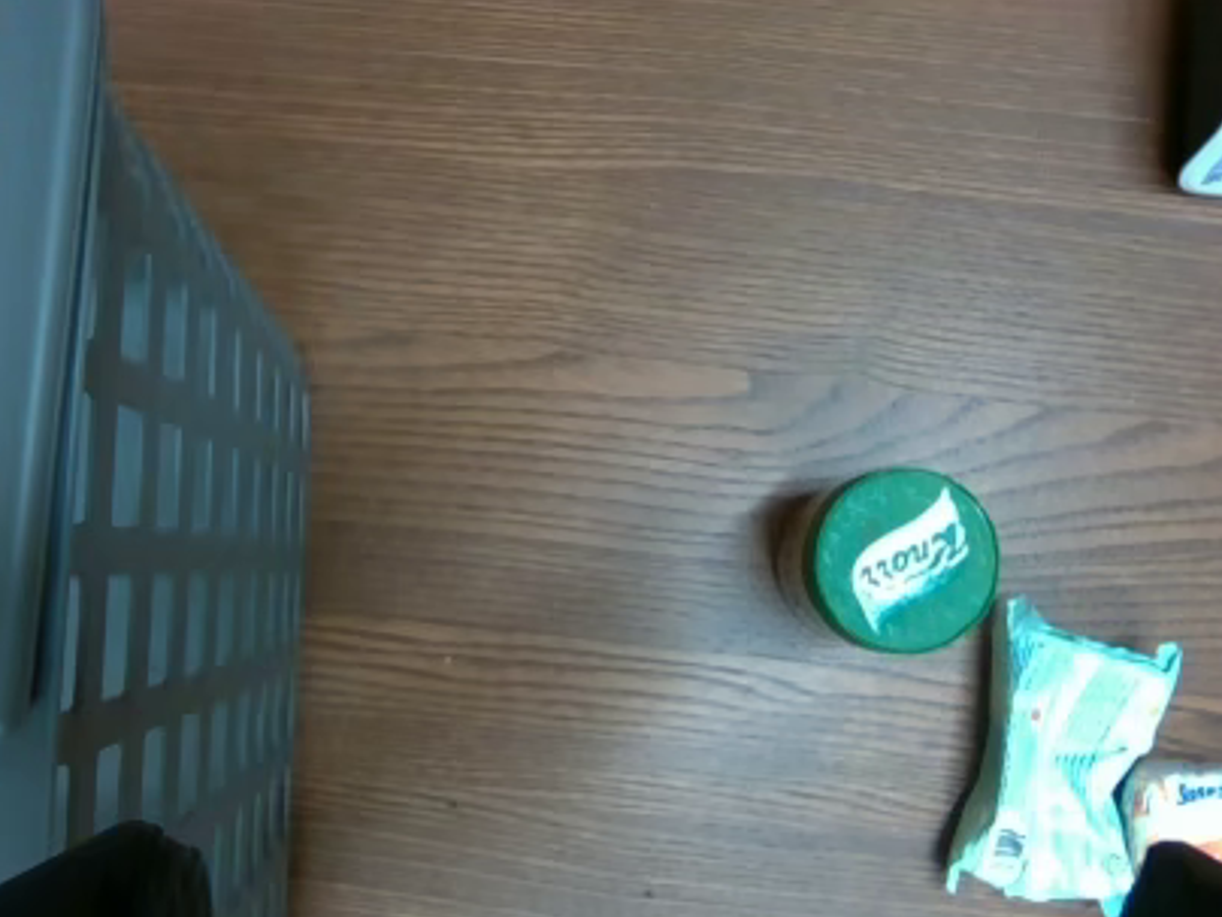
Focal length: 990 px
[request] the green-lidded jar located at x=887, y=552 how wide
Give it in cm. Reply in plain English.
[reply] The estimated width of the green-lidded jar located at x=887, y=552 is 6.8 cm.
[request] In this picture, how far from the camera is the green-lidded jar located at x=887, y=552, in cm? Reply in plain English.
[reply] From the viewpoint of this photo, the green-lidded jar located at x=887, y=552 is 33.6 cm away.
